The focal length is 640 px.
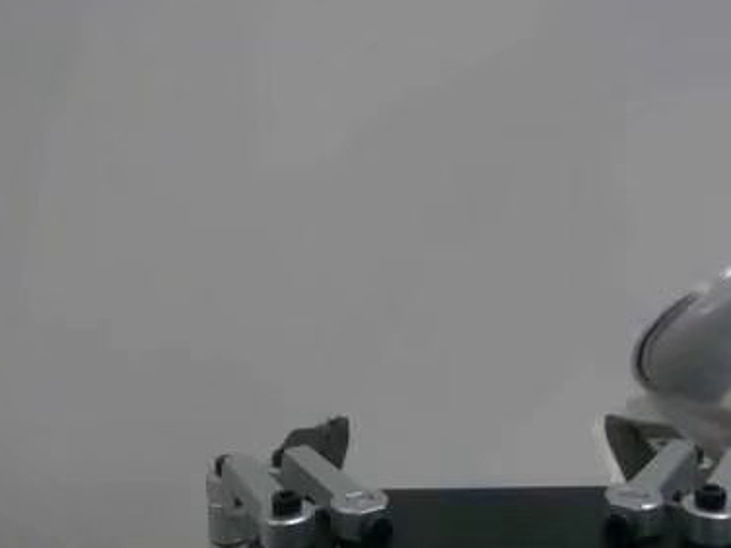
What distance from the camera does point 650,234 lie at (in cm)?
61.7

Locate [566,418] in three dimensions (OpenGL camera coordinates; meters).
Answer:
(0.207, -0.149, -0.635)

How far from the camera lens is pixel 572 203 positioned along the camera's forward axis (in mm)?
623

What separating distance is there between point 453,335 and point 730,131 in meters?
0.34

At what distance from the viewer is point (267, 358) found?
66.1 cm

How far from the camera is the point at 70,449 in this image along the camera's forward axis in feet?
2.24

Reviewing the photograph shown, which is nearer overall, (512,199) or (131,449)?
(512,199)

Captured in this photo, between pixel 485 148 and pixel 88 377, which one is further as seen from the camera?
pixel 88 377

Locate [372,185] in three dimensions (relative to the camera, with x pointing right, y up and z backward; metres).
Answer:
(0.009, 0.088, -0.641)

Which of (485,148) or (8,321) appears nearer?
(485,148)

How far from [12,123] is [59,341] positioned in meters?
0.22

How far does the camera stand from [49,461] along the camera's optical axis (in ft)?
2.25

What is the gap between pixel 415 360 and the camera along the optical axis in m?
0.65

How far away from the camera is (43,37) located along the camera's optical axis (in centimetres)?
66.7

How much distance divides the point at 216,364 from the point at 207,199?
0.17 meters

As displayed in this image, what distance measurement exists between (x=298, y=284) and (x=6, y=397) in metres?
0.32

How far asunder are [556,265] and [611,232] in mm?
65

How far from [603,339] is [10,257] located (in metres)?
0.60

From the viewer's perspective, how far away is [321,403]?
0.66m

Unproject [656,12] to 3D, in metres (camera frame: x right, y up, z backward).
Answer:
(0.287, 0.259, -0.600)

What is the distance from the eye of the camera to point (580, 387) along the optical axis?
0.63 metres
